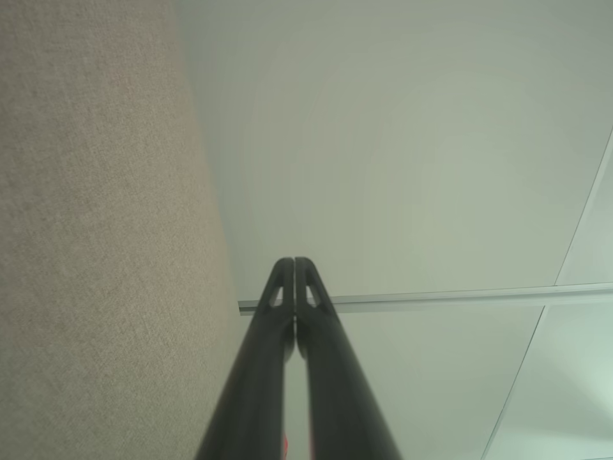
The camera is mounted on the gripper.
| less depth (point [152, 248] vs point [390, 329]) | point [152, 248] |
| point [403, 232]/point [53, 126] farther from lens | point [403, 232] |
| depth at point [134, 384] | 22.4 centimeters |
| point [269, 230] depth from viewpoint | 85.1 centimeters |
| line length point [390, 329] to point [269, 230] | 53.8 centimeters |
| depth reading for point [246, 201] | 80.9 centimeters |
